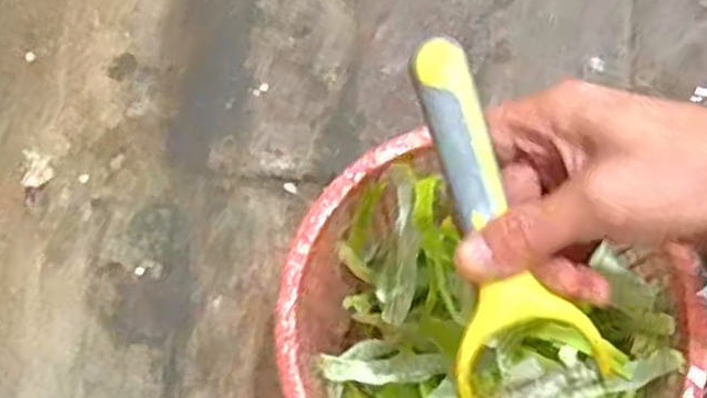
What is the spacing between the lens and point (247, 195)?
66.4 cm

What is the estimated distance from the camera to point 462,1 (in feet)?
2.28

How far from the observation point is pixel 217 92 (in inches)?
26.98

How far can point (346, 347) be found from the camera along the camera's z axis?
519mm

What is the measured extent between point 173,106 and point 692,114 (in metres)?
0.47

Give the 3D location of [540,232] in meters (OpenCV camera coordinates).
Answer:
(0.066, 0.012, 0.308)

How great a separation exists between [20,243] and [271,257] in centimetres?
19.2

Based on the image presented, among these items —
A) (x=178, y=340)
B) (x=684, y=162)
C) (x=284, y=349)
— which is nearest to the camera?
(x=684, y=162)

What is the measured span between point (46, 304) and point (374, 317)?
0.30m

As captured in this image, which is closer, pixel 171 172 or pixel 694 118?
pixel 694 118

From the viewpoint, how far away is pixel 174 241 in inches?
25.77

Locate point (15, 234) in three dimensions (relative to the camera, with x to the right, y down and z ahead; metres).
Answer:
(-0.255, 0.027, 0.673)

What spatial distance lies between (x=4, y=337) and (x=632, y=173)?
20.09 inches

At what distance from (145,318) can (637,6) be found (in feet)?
1.47

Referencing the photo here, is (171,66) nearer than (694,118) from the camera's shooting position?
No

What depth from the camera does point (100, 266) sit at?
646 mm

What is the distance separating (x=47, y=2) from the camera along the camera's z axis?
0.71 m

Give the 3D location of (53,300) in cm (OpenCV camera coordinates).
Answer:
(-22.7, 7.7, 67.0)

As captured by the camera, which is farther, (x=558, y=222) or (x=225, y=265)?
(x=225, y=265)

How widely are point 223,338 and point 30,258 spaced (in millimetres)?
164

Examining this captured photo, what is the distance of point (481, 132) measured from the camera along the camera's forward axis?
331 millimetres

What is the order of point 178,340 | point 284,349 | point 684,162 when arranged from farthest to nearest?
1. point 178,340
2. point 284,349
3. point 684,162

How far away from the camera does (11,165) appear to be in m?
0.67
